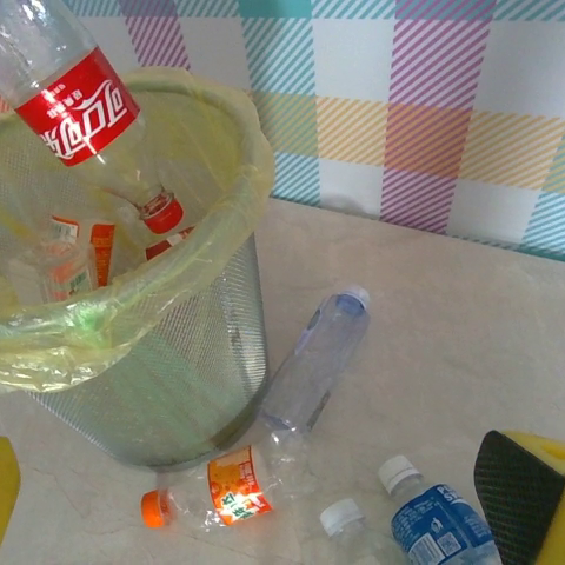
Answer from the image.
For an observer opposite the camera and looking at it, does the larger bottle at (39, 55) appear to the left of the orange label at (238, 497)?

no

If the robot finishes with the red label at (86, 108) and moves on to the orange label at (238, 497), is its sideways motion in the image to the right or left?

right

If someone wrongly assumed the larger bottle at (39, 55) and the orange label at (238, 497) were equally far from the camera, would they overestimate or underestimate how big the orange label at (238, 497) is compared with the larger bottle at (39, 55)?

underestimate

Suppose the larger bottle at (39, 55) gets flicked horizontally so it leaves the picture as soon as possible. Does it go right or left?

left

Relative to the larger bottle at (39, 55), does the orange label at (238, 497) belong to the foreground or the background of the shot?

the background

Cropping away the upper part of the picture bit by bit, which of the red label at (86, 108) or the orange label at (238, 497) is the last to remain?

the orange label

